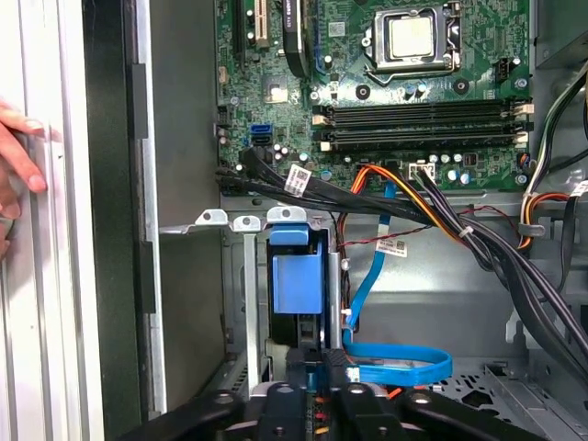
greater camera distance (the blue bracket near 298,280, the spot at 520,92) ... the spot at 520,92
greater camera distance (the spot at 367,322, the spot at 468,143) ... the spot at 367,322
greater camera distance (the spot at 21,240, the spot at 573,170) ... the spot at 21,240
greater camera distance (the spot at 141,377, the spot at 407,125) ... the spot at 407,125
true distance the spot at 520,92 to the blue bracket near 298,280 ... 24.2 cm
